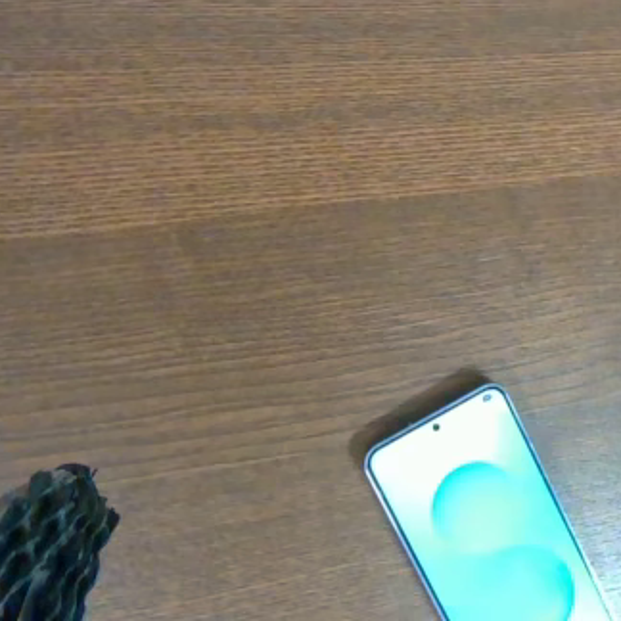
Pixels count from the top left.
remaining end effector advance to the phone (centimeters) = 14
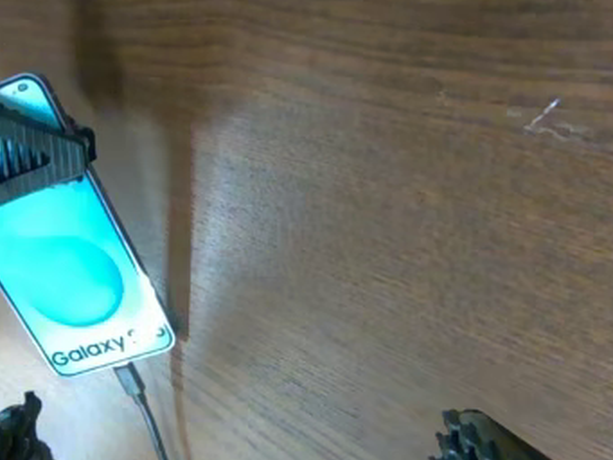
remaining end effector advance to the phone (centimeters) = 18
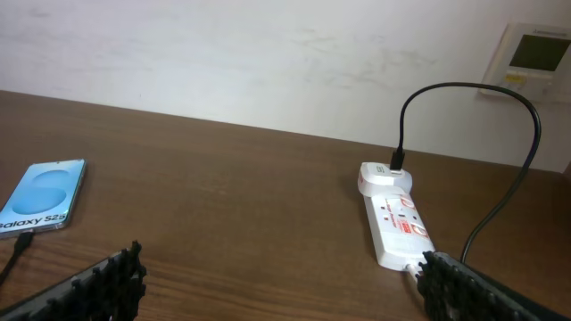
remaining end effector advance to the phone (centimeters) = 21
